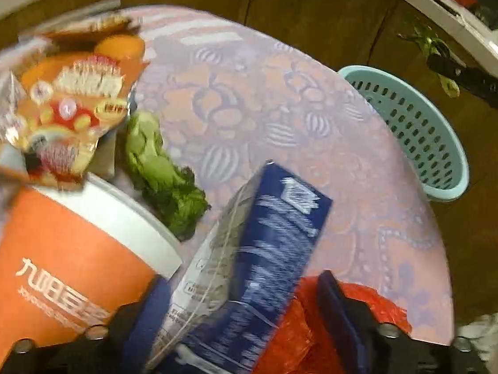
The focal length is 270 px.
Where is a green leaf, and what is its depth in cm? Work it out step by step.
Location: (161, 174)
Edges: (137, 191), (177, 164)
Size in pixels = √((177 − 137)² + (191 − 164)²) = 48 px
Physical size ≈ 2.8 cm
Distance from the camera = focal length × physical size / size in pixels = 270 × 2.8 / 48 = 15.8 cm
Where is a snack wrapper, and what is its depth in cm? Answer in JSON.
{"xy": [72, 112], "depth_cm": 11.8}
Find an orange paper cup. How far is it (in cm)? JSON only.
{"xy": [59, 271], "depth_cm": 8.6}
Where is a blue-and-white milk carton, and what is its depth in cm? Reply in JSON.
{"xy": [245, 271], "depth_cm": 9.2}
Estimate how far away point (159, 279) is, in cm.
9.8
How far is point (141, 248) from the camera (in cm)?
10.5
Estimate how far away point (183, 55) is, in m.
0.22
